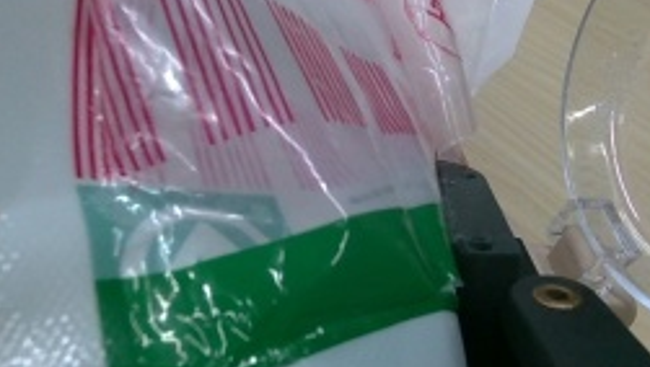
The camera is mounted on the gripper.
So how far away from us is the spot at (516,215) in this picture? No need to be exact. I'd say 25 cm.
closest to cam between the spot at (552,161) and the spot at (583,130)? It's the spot at (583,130).
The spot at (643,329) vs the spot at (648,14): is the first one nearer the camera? No
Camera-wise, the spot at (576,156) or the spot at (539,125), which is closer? That's the spot at (576,156).
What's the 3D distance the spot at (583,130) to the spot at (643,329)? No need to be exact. My estimate is 14 cm.
